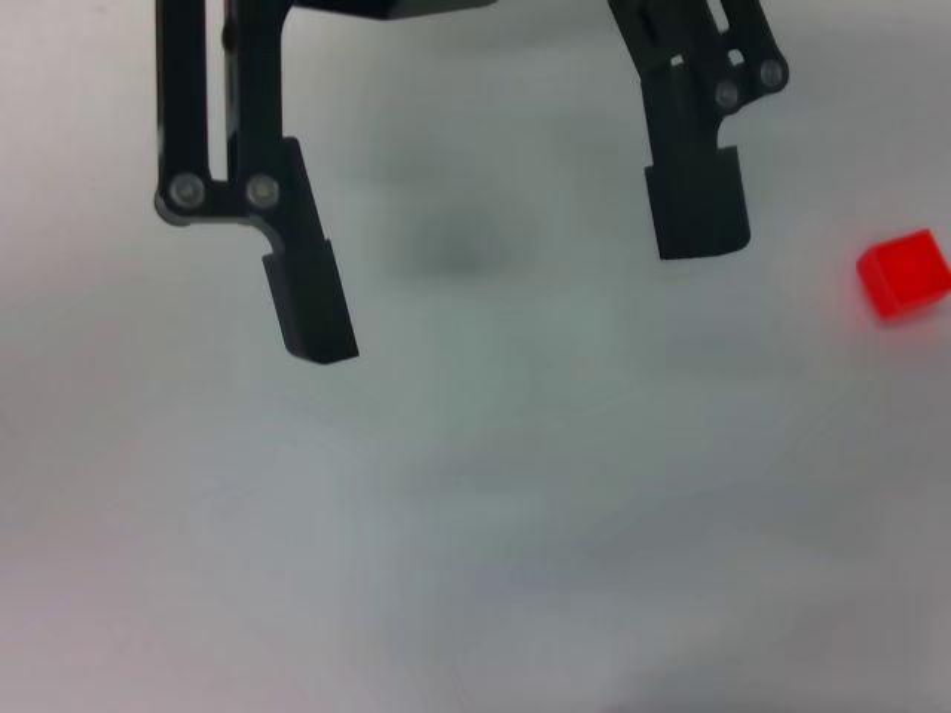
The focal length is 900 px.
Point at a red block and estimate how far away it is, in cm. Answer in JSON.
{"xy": [904, 277], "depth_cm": 21.1}
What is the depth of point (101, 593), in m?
0.202
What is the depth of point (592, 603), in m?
0.201
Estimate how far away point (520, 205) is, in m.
0.231
